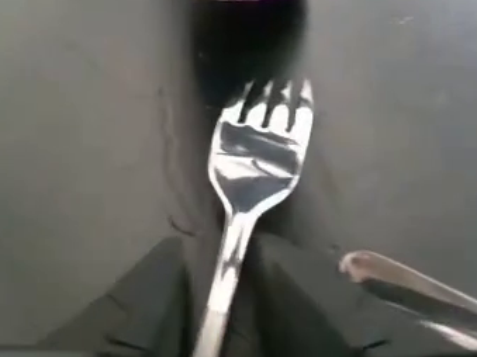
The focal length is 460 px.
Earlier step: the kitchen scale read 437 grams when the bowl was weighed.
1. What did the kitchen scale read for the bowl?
437 grams
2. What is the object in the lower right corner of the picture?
It is a long, shiny, silver-coloured piece with a rounded end, only partly in view.
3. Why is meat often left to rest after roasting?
Resting helps the meat keep more of its juices when it is cut.
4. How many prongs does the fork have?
Four
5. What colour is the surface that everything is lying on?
Dark grey
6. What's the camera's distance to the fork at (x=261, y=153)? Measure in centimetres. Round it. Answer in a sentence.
Seen from the camera, the fork at (x=261, y=153) lies at a depth of 10 centimetres.
